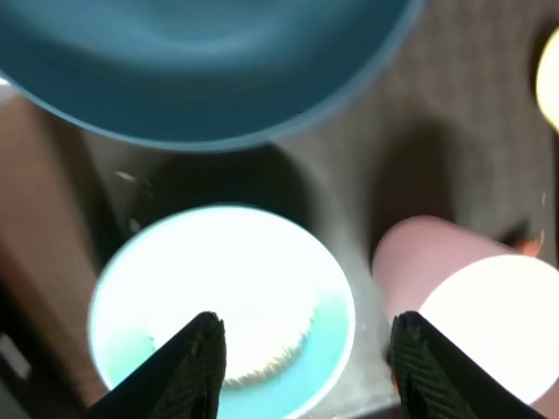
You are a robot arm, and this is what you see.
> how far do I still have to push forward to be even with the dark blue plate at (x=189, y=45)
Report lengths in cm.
14.7cm
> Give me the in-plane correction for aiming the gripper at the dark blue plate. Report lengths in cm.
5.6cm left; 4.1cm up
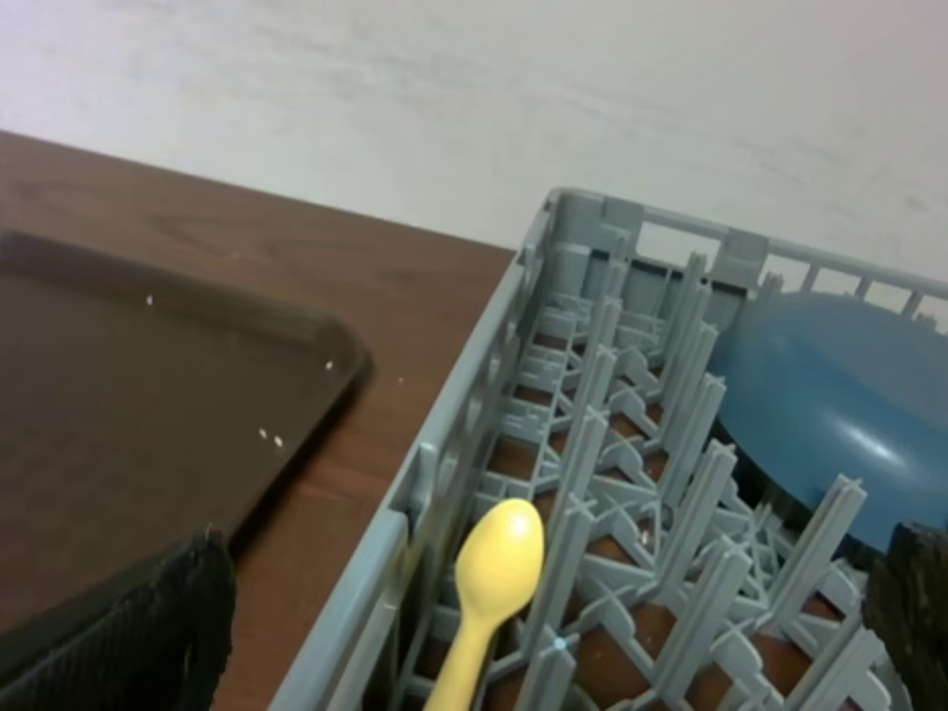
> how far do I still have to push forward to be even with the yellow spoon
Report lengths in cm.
12.3cm
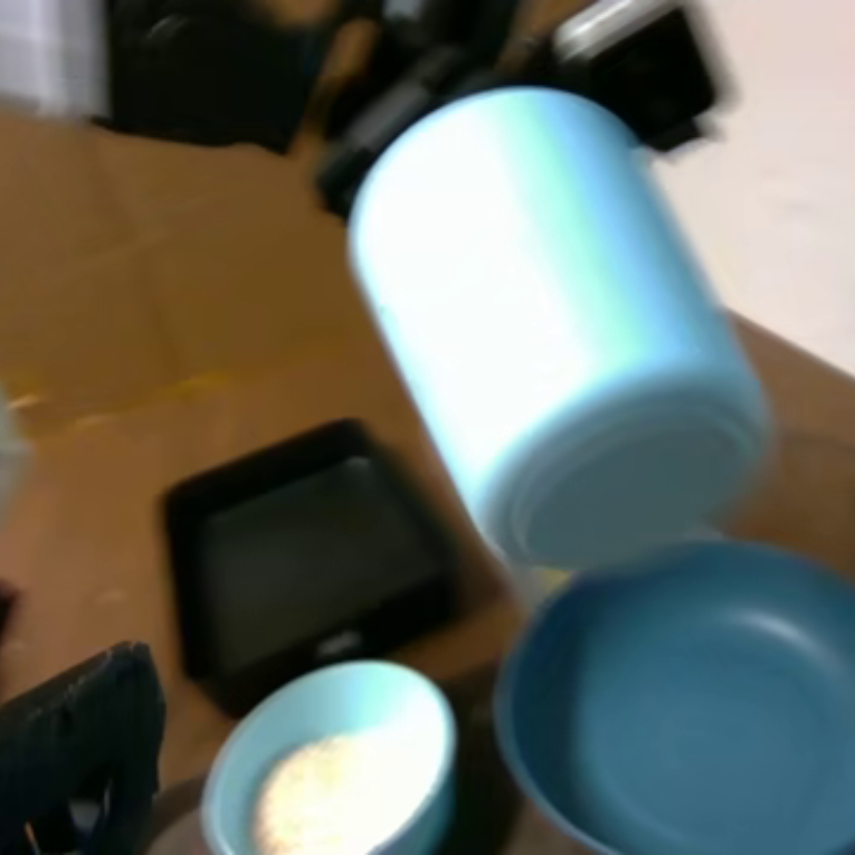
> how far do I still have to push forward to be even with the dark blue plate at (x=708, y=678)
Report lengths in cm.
26.4cm
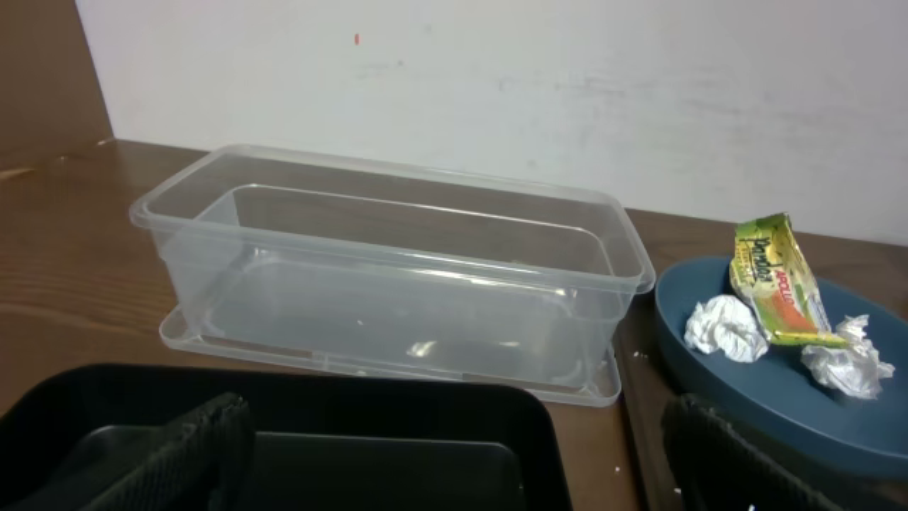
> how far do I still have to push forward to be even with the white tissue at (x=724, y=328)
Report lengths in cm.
22.4cm
